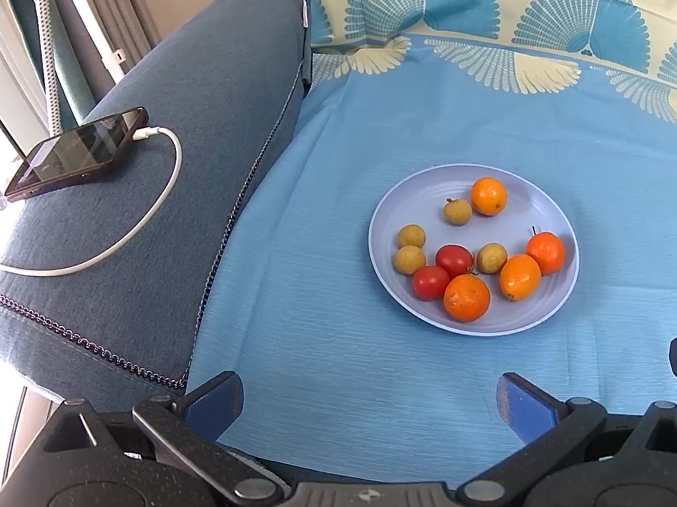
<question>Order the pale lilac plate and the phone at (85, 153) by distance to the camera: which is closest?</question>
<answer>The phone</answer>
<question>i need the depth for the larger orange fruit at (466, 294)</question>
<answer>0.303 meters</answer>
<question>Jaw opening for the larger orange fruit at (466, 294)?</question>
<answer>0.038 meters</answer>
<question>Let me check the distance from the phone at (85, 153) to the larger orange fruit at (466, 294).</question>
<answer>0.335 meters</answer>
